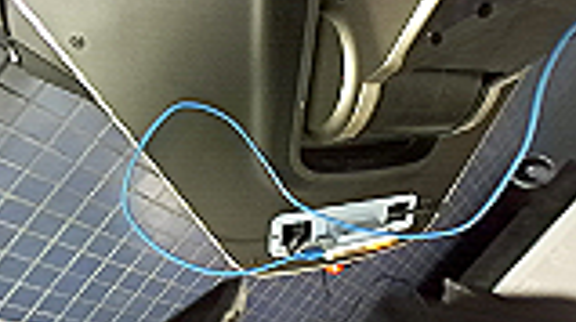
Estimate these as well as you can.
| the surface at [374, 48] distance from the surface at [563, 226] | 1.087 m |
| the surface at [548, 179] observed depth | 1.114 m |
| the surface at [150, 45] depth (from camera) | 0.263 m |
| depth reading for the surface at [186, 189] | 0.310 m |
